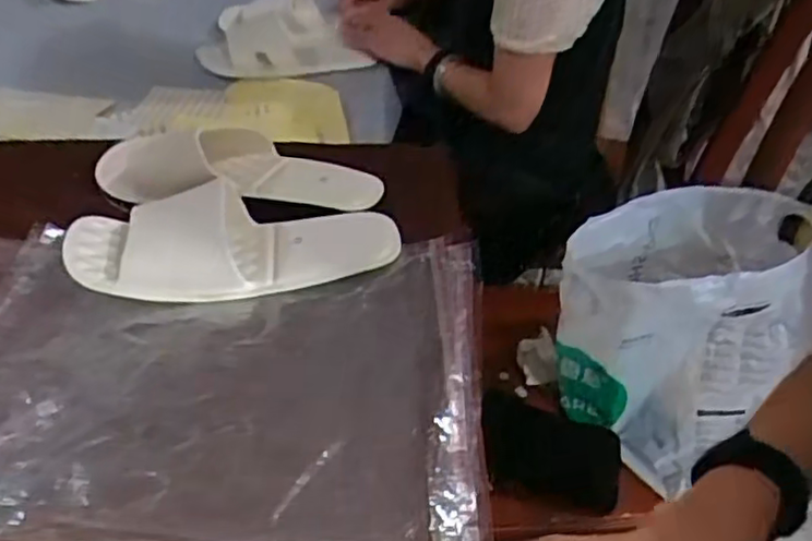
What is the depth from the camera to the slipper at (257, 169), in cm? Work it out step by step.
Edges: (94, 171), (382, 182)
Physical size parallel to the image plane ≈ 26.9 cm
Apparent size = √((382 − 94)² + (182 − 171)²) = 288 px
Focal length ≈ 710 px
Depth = focal length × physical size / apparent size = 710 × 26.9 / 288 = 66.3 cm
